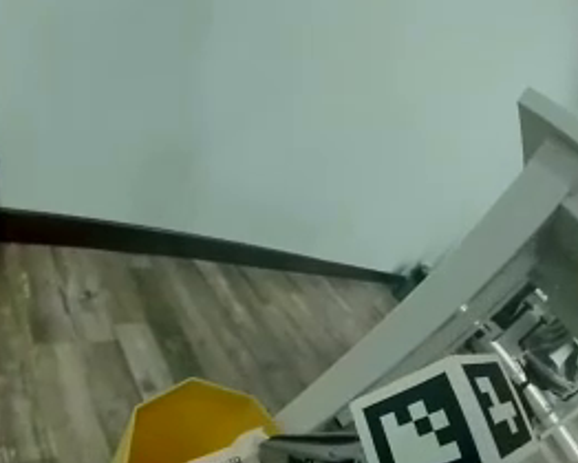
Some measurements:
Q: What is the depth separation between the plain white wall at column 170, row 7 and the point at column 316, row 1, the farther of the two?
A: ~8.0 in
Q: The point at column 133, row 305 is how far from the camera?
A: ~30.8 in
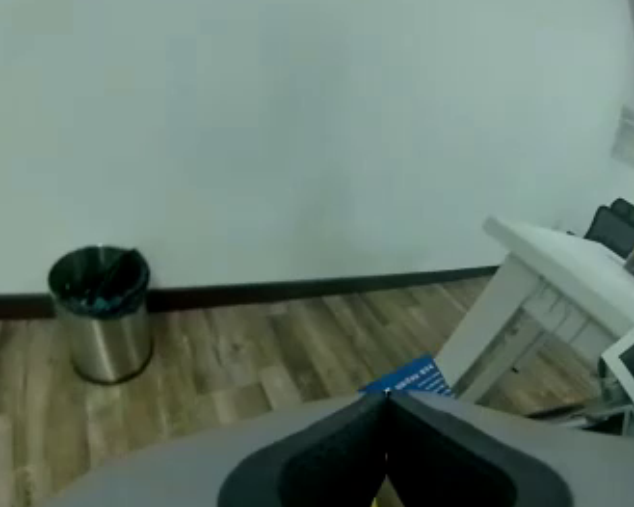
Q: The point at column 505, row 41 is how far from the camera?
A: ~35.2 in
